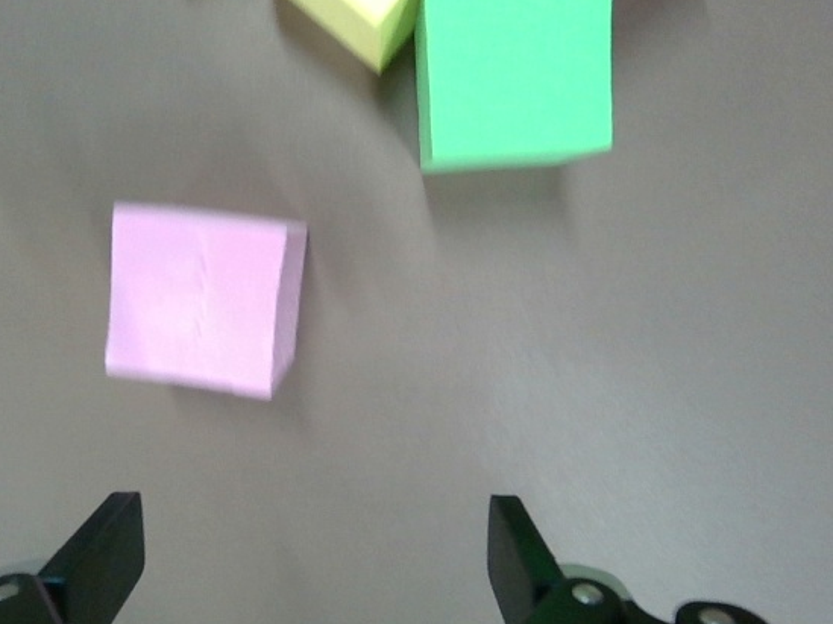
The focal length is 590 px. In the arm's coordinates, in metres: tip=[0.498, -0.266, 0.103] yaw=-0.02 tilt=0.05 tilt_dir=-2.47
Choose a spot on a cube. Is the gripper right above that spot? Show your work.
Cube: at (515, 32)
Spot straight below the gripper: (340, 409)
Error right in the picture ≈ 0.063 m
Error up in the picture ≈ 0.145 m
Picture right, in the arm's axes = (cos(yaw), sin(yaw)) = (cos(-0.02), sin(-0.02)) = (1.000, -0.020)
Picture up, in the arm's axes = (-sin(yaw), cos(yaw)) = (0.020, 1.000)
Move = error right × picture right + error up × picture up = 0.063 × (1.000, -0.020) + 0.145 × (0.020, 1.000) = (0.066, 0.144) m
New position = tip + move = (0.498, -0.266) + (0.066, 0.144) = (0.564, -0.122) m
Distance to move = √(0.066² + 0.144²) = 0.158 m
Lined up (within 0.02 m)? 0.158 ≥ 0.02, so no
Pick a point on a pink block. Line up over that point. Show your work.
Pink block: at (204, 280)
Spot straight below the gripper: (340, 409)
Error right in the picture ≈ -0.043 m
Error up in the picture ≈ 0.066 m
Picture right, in the arm's axes = (cos(yaw), sin(yaw)) = (cos(-0.02), sin(-0.02)) = (1.000, -0.020)
Picture up, in the arm's axes = (-sin(yaw), cos(yaw)) = (0.020, 1.000)
Move = error right × picture right + error up × picture up = -0.043 × (1.000, -0.020) + 0.066 × (0.020, 1.000) = (-0.042, 0.067) m
New position = tip + move = (0.498, -0.266) + (-0.042, 0.067) = (0.456, -0.199) m
Distance to move = √((-0.042)² + 0.067²) = 0.079 m
Lined up to begin with (within 0.02 m)? 0.079 ≥ 0.02, so no
